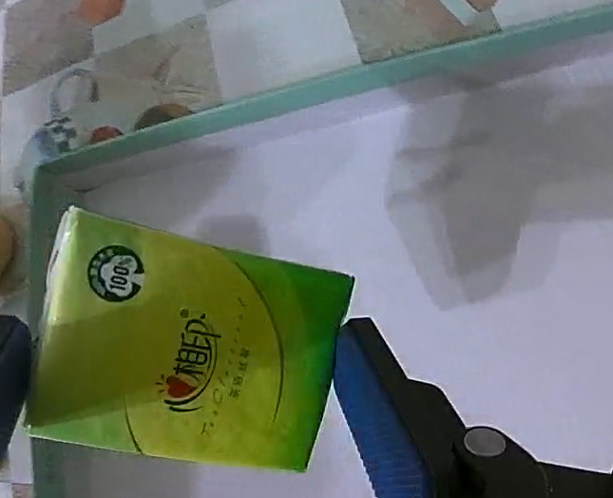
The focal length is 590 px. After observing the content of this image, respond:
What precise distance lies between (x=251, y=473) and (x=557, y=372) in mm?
110

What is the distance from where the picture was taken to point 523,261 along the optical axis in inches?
7.69

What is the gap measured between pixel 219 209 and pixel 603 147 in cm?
15.1

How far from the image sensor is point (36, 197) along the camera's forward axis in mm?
215

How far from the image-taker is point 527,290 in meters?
0.193

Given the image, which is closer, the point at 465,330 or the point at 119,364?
the point at 119,364

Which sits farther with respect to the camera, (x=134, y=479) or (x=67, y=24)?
(x=67, y=24)

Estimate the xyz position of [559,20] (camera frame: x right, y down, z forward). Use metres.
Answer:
(0.095, -0.076, 0.185)

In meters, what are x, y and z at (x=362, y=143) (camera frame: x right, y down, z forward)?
(0.022, -0.039, 0.218)

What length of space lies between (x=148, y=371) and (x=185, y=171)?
13.8 cm

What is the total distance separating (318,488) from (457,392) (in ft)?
0.185

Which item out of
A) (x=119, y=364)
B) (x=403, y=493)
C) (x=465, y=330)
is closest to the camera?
(x=403, y=493)

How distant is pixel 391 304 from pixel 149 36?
0.552ft

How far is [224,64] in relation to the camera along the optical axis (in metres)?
0.244

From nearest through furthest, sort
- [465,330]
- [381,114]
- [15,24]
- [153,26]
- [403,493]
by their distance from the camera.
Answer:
1. [403,493]
2. [465,330]
3. [381,114]
4. [153,26]
5. [15,24]

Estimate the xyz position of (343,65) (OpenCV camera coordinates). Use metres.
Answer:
(0.017, -0.074, 0.232)

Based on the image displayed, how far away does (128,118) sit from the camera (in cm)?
25.0

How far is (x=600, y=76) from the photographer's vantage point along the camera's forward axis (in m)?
0.202

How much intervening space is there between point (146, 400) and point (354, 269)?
11.4 cm

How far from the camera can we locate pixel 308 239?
8.46 inches

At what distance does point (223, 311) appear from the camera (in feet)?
0.368

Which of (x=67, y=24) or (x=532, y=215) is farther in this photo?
(x=67, y=24)

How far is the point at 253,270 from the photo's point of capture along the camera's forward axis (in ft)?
0.378
